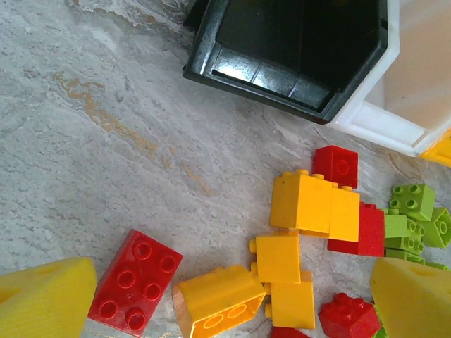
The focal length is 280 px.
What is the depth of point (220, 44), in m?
0.160
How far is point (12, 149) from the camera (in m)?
0.146
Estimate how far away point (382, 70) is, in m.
0.192
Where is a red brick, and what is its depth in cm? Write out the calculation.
Location: (134, 280)
Edge pixels: (106, 270), (161, 299)
Apparent span = sqrt((161 - 106)**2 + (299 - 270)**2) = 62 px
True span ~ 3.4 cm
Depth = focal length * true span / apparent span = 280 * 3.4 / 62 = 15.4 cm
